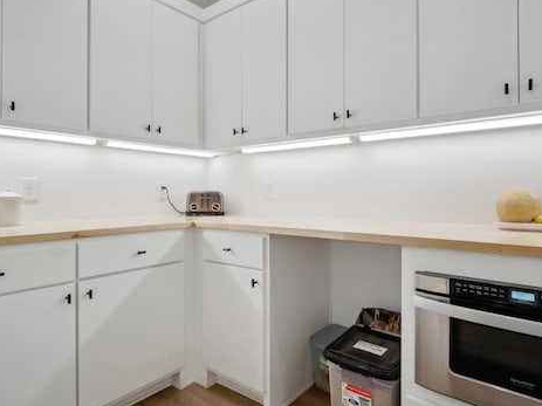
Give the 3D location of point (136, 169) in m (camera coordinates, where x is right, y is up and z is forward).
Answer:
(-0.92, 0.23, 2.30)

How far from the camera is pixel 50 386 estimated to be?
1.39 metres

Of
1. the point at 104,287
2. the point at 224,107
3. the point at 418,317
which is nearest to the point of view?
the point at 418,317

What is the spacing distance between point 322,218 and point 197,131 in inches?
42.1

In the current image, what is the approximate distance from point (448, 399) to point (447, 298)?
339 mm

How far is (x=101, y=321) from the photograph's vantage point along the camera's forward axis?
154 cm

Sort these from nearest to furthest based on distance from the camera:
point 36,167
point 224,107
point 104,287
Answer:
1. point 104,287
2. point 36,167
3. point 224,107

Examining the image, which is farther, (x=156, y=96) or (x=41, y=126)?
(x=156, y=96)

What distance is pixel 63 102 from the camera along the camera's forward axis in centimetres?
173

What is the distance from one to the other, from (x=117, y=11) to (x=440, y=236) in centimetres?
206

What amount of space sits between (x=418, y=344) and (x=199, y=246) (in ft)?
3.92

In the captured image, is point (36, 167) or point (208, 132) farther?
point (208, 132)

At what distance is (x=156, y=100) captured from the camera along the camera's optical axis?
2.12 meters

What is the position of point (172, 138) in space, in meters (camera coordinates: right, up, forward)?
(-0.65, 0.43, 2.21)

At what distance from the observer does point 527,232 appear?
4.21ft

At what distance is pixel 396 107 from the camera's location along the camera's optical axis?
1.54 meters

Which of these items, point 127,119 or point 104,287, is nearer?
point 104,287

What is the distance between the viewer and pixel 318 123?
180 cm

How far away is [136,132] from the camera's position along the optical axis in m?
2.02

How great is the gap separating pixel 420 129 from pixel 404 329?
3.04 feet

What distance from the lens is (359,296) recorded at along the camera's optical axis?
76.1 inches

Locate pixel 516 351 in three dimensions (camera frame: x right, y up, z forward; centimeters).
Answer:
(73, -44, 98)

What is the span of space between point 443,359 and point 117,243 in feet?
4.67
